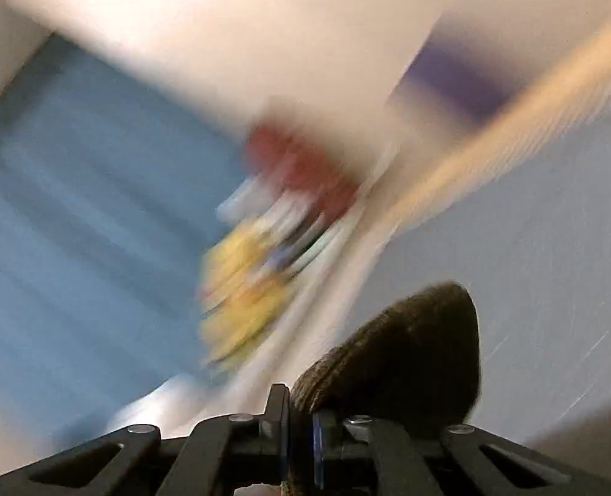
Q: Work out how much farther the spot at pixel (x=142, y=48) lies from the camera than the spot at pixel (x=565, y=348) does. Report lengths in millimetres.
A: 998 millimetres
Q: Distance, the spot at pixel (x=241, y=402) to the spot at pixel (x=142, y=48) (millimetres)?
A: 1149 millimetres
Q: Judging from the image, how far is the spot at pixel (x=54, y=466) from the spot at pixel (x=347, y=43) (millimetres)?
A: 1289 millimetres
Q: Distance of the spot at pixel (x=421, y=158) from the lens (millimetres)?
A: 1317 millimetres
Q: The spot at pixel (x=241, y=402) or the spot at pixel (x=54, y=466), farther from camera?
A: the spot at pixel (x=241, y=402)
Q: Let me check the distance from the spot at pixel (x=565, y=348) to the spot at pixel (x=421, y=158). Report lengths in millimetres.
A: 1029 millimetres
